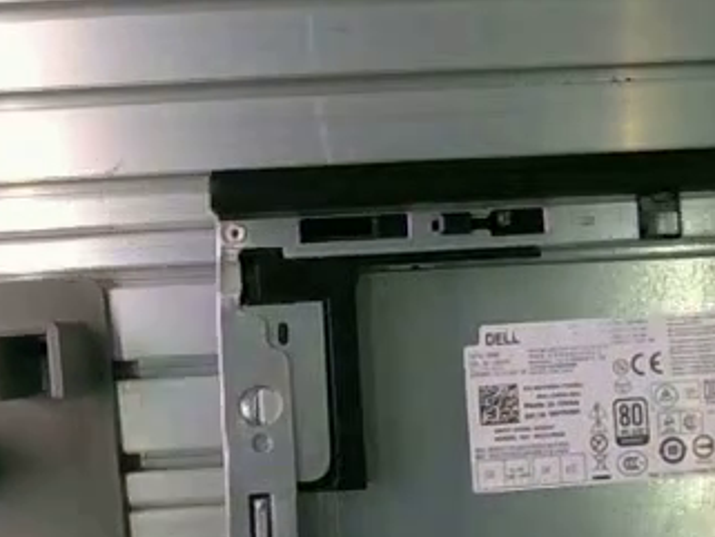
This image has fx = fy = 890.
Q1. Quick check: how far is the surface at (644, 524) from the surface at (704, 339)?
A1. The distance of the surface at (644, 524) from the surface at (704, 339) is about 0.050 m.

Q2. Quick check: how far is the surface at (172, 422) from the surface at (177, 248)?
A2. The distance of the surface at (172, 422) from the surface at (177, 248) is about 0.074 m.

Q3. Quick check: how far is the surface at (297, 395) from the surface at (702, 25)?
A3. The distance of the surface at (297, 395) from the surface at (702, 25) is about 0.287 m.

